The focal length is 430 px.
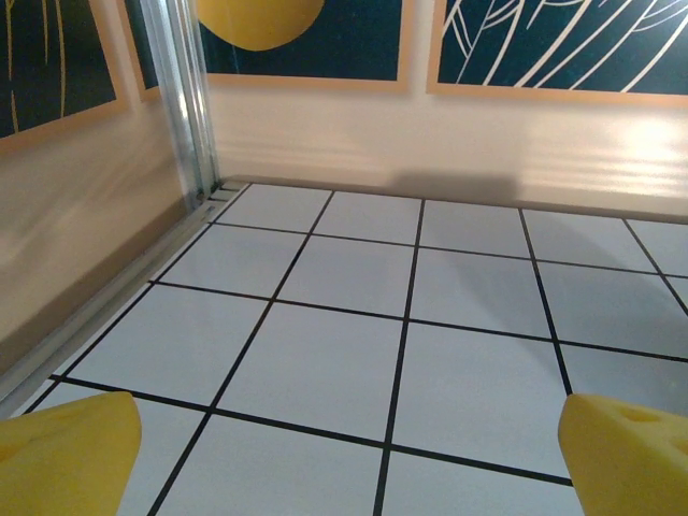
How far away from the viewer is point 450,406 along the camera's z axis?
23.9 cm

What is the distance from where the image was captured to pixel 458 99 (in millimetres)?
437

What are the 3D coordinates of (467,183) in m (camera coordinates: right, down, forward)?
(0.141, -0.087, 0.479)

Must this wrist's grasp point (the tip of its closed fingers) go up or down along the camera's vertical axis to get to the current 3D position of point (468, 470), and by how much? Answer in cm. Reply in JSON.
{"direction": "down", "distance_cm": 6.9}

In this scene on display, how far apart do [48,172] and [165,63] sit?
0.181 meters

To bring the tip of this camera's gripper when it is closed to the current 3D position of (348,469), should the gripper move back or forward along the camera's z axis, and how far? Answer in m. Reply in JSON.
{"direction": "forward", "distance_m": 0.114}

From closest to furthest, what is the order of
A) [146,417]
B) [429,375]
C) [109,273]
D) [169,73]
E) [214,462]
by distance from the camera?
[214,462], [146,417], [429,375], [109,273], [169,73]

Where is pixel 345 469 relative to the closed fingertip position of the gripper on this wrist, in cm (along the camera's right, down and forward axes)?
(0.0, 6.9, 11.4)

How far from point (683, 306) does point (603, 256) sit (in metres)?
0.072

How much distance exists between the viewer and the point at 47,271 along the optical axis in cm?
34.7

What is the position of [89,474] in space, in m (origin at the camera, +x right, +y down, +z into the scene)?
(-0.046, 0.039, 0.077)

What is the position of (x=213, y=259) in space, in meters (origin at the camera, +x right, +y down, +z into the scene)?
(-0.110, -0.001, 0.364)

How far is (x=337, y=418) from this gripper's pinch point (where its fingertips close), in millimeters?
148

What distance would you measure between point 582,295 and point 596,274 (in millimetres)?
35

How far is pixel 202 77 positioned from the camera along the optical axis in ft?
1.564

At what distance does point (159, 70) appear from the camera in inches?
17.62

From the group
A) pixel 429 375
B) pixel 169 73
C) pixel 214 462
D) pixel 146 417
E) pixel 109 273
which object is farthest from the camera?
pixel 169 73

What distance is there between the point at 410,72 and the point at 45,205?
13.98 inches

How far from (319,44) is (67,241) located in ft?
1.008

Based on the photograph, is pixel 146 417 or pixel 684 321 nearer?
pixel 146 417

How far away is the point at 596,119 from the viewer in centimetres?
41.9

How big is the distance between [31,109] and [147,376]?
8.95 inches

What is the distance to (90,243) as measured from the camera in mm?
390

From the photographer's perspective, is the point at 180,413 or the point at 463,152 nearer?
the point at 180,413

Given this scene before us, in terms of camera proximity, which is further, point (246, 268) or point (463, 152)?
point (463, 152)

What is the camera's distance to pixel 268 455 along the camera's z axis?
0.214 metres

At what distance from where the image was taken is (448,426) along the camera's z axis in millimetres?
228
